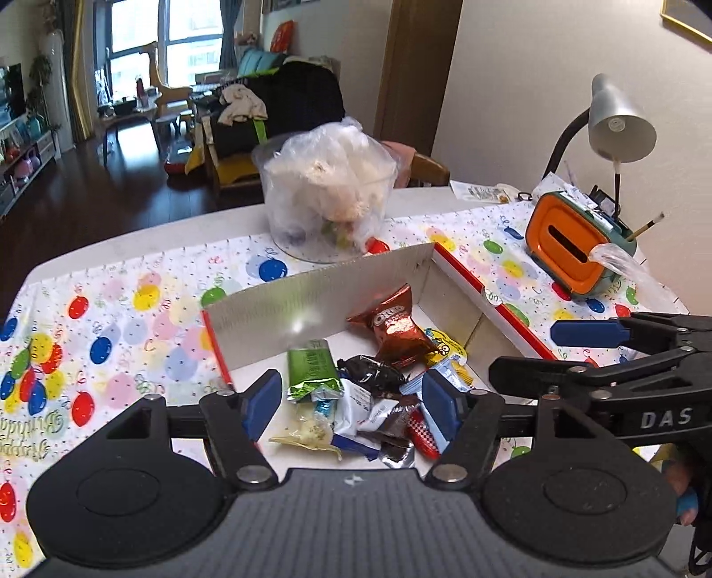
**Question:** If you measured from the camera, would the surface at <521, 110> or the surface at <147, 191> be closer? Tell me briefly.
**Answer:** Should be the surface at <521, 110>.

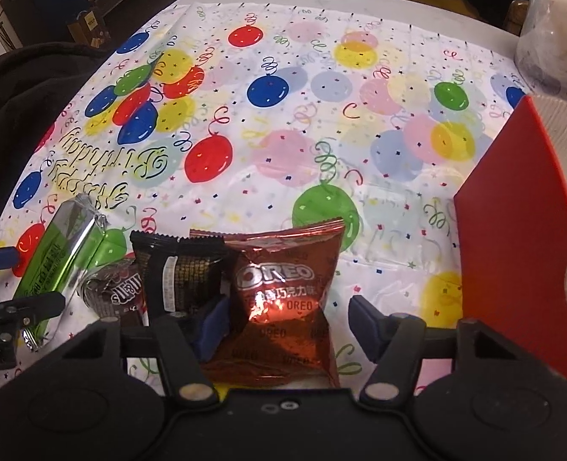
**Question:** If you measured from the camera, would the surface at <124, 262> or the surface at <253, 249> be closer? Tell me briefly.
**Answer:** Should be the surface at <253, 249>.

